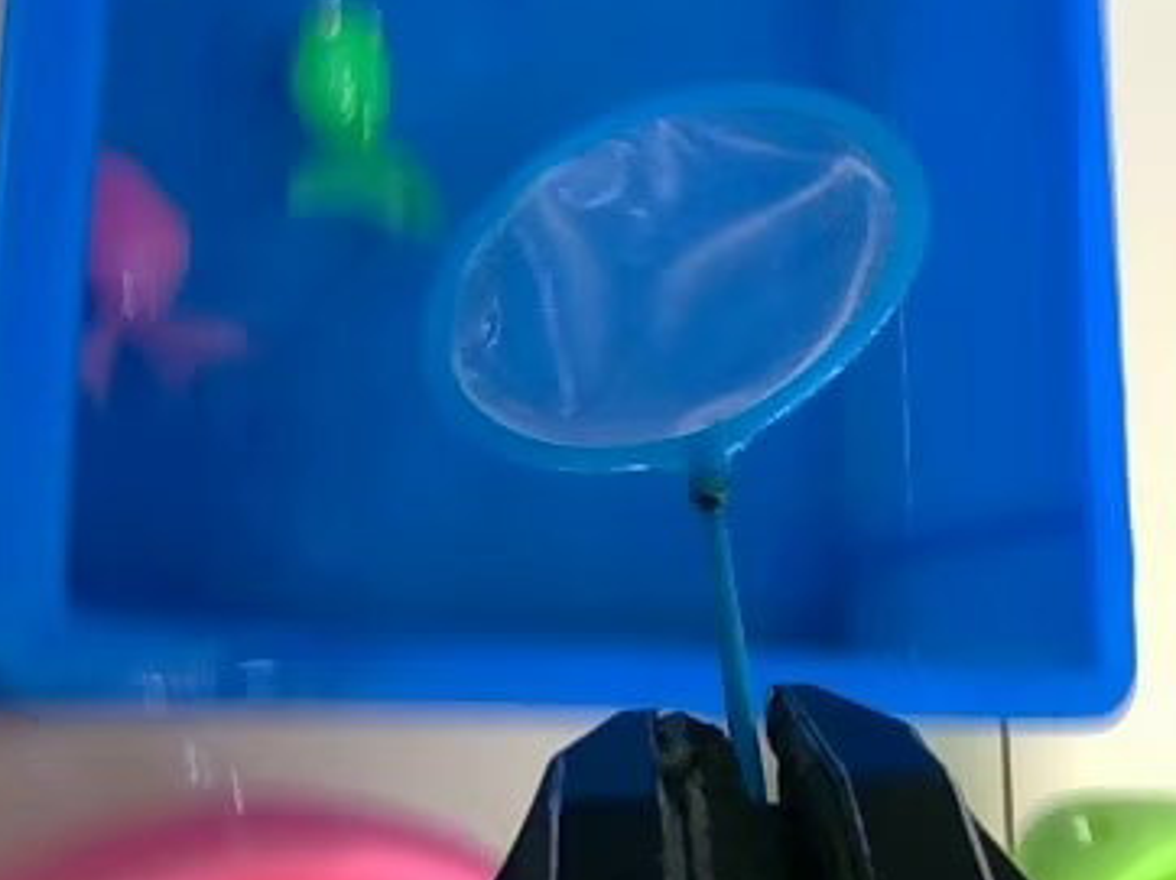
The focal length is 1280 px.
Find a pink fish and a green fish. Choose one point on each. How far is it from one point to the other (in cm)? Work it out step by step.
Pink fish: pixel (177, 339), depth ≈ 20.3 cm
Green fish: pixel (362, 176), depth ≈ 21.7 cm
Offset in the image plane ≈ 4.1 cm
Depth offset = 21.7 − 20.3 = 1.4 cm
Straight-line distance = √(offset in the image plane² + depth offset²) = √(4.1² + 1.4²) = 4.3 cm
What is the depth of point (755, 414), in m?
0.179
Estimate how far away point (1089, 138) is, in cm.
23.7
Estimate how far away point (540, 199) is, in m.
0.197
